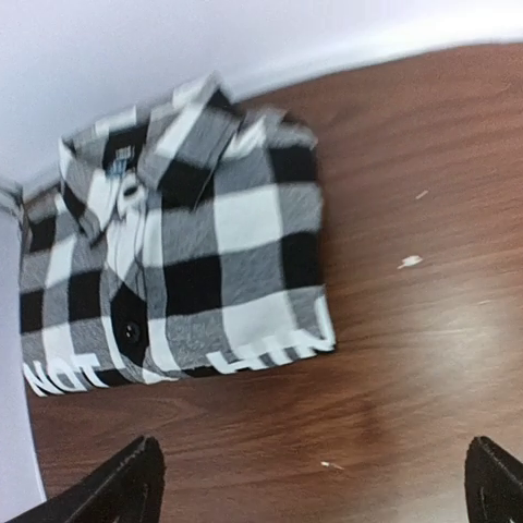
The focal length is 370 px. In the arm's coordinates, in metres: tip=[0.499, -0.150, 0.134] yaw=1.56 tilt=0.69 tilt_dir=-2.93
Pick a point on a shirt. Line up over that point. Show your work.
Shirt: pixel (181, 262)
Spot straight below the gripper: (351, 406)
Error right in the image: about -0.096 m
Error up in the image: about 0.086 m
Image right, in the arm's axes = (cos(yaw), sin(yaw)) = (cos(1.56), sin(1.56)) = (0.011, 1.000)
Image up, in the arm's axes = (-sin(yaw), cos(yaw)) = (-1.000, 0.011)
Move = error right * image right + error up * image up = -0.096 * (0.011, 1.000) + 0.086 * (-1.000, 0.011) = (-0.087, -0.095) m
Target = tip + move = (0.499, -0.150) + (-0.087, -0.095) = (0.412, -0.245) m
Distance to move = sqrt((-0.087)^2 + (-0.095)^2) = 0.129 m
Lined up to begin with (within 0.02 m)? 0.129 >= 0.02, so no
